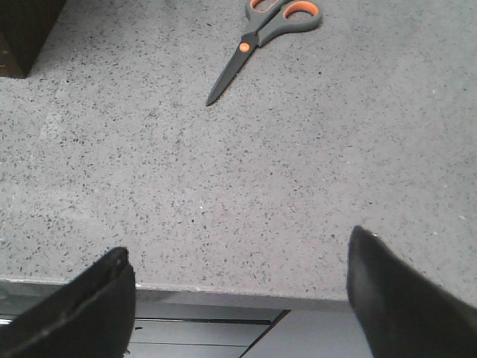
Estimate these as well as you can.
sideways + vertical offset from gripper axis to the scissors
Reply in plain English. Approximately 2.9 cm to the right and 7.9 cm up.
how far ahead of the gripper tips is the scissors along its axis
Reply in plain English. 31.8 cm ahead.
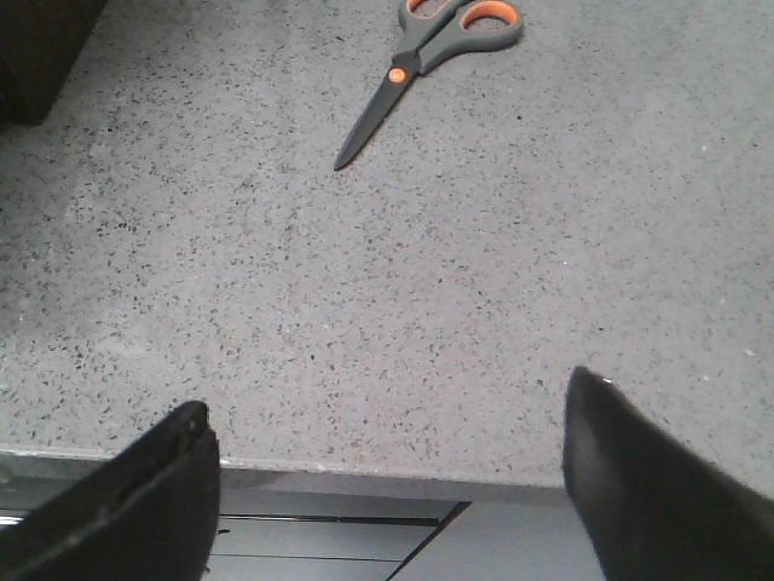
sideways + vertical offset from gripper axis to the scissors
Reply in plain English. Approximately 3.1 cm to the right and 8.0 cm up.
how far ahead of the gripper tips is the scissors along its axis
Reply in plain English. 32.2 cm ahead.
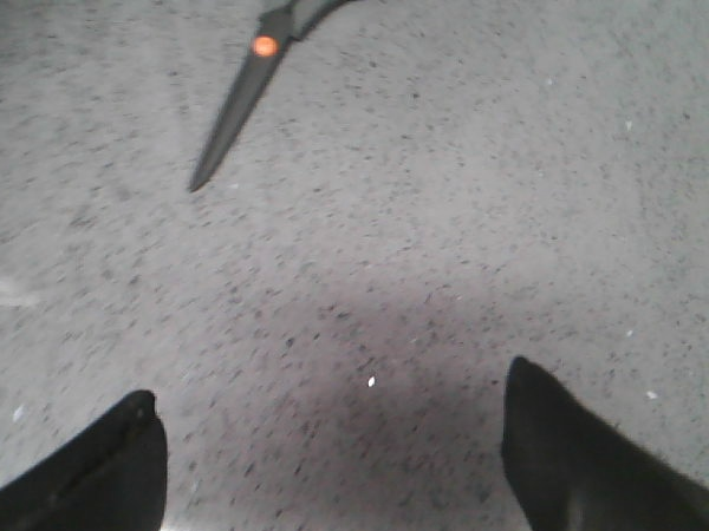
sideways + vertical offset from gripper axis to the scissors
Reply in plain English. Approximately 2.5 cm to the left and 8.5 cm up.
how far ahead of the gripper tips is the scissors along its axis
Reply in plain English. 22.7 cm ahead.
